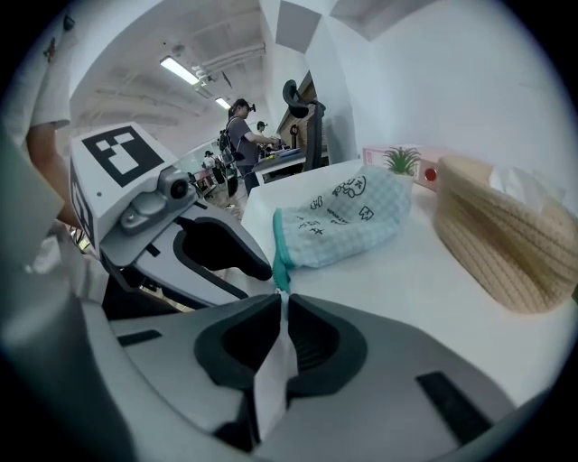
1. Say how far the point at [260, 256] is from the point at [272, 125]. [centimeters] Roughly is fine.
502 cm
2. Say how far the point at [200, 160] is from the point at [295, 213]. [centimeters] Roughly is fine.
503 cm
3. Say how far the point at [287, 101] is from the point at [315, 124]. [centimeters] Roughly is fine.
17 cm
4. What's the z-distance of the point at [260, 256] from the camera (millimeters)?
137 mm
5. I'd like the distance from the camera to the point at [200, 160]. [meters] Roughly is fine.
3.71 m
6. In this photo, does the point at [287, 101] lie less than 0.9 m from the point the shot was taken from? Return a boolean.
true
